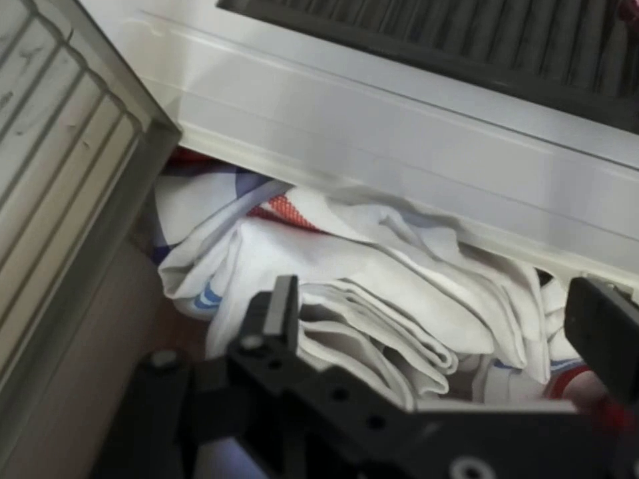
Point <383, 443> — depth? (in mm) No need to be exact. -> around 79 millimetres
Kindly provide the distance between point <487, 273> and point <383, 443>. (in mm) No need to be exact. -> around 145 millimetres
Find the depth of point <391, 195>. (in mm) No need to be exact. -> around 205 millimetres
